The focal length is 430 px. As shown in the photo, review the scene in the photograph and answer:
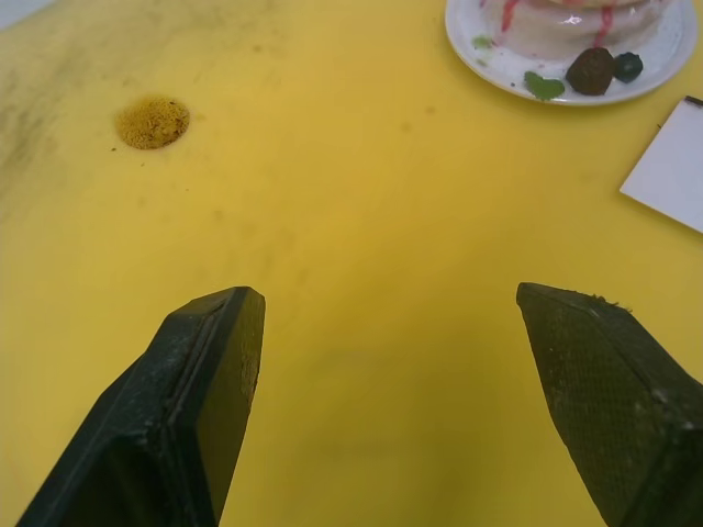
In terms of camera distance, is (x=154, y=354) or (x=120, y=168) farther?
(x=120, y=168)

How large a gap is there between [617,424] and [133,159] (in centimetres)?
23.3

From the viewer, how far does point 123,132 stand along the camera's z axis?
0.761 feet

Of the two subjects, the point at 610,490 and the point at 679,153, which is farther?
the point at 679,153

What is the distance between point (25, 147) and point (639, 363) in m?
0.294

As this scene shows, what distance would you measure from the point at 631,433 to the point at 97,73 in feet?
1.014

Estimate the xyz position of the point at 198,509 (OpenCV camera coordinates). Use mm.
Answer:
(-22, 36, 61)

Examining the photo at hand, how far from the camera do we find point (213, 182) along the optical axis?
0.682ft

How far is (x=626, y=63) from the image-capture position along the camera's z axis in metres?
0.181

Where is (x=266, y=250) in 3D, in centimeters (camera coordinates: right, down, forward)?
(-3.6, -0.4, 18.6)

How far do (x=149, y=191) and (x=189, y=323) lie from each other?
0.162 m

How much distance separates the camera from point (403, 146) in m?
0.198

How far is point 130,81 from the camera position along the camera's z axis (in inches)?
9.88

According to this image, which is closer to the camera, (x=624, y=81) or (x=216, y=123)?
(x=624, y=81)

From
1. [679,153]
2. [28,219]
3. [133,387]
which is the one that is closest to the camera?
[133,387]

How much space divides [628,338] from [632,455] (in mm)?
17

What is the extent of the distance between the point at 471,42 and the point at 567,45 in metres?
0.042

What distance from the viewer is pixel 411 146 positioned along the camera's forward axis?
0.648 ft

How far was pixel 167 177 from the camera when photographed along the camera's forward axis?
21.4 cm

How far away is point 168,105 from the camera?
23.7 cm

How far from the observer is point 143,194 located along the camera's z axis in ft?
0.693

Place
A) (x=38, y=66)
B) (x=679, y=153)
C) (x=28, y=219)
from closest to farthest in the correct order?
(x=679, y=153), (x=28, y=219), (x=38, y=66)

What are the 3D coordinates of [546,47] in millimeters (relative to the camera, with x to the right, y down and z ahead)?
(88, -95, 192)
